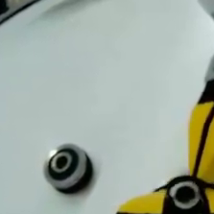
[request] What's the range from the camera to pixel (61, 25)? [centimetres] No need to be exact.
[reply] 52
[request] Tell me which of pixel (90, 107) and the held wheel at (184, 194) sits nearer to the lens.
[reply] held wheel at (184, 194)
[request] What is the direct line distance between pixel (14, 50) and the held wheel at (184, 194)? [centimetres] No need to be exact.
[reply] 54
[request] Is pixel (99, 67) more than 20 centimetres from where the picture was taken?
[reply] yes
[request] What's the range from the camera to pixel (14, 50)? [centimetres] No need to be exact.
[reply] 51
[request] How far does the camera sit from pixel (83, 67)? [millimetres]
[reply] 308
